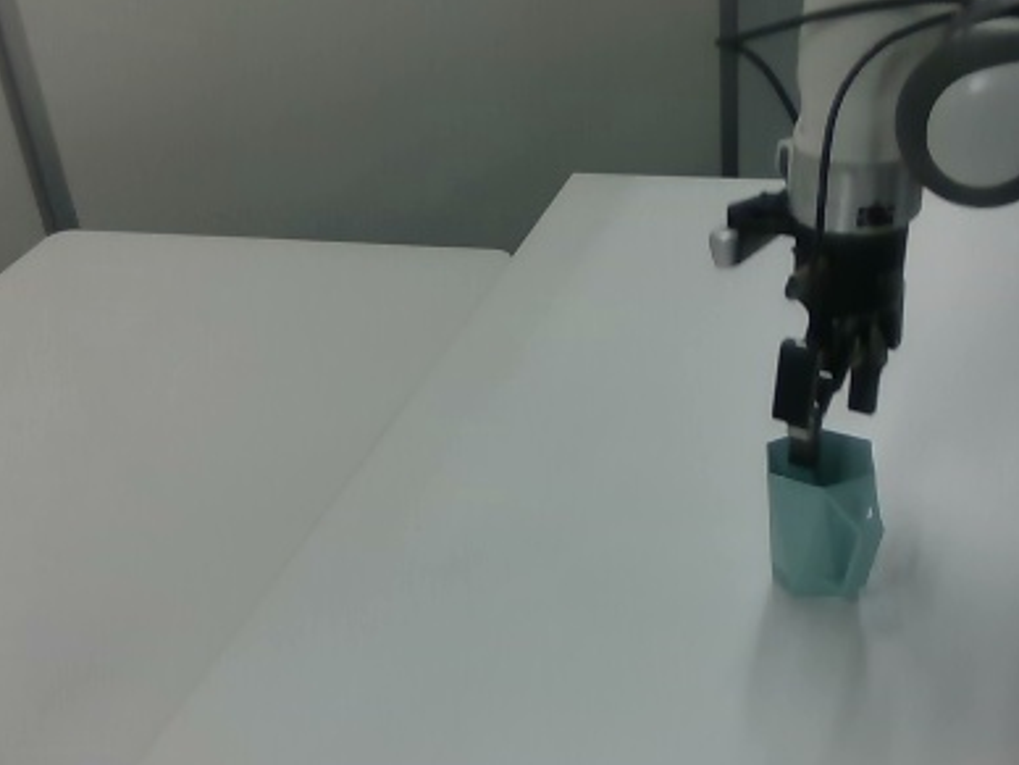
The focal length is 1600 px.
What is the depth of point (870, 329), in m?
1.130
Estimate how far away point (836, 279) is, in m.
1.078
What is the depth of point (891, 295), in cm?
109.2
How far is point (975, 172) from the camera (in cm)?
91.4
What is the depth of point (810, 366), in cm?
108.4
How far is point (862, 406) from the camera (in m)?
1.209
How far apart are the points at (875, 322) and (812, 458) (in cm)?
10.5
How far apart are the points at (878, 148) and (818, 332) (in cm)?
13.5
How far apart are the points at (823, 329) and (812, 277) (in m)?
0.038
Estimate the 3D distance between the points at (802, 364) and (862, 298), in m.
0.059
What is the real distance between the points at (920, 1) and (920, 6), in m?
0.003
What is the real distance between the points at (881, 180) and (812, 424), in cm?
17.9
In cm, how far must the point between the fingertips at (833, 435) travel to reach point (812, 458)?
5.1
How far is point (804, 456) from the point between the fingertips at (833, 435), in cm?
5.8
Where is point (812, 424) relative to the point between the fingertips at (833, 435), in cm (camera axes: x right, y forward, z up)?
-2.7, -5.4, 0.2
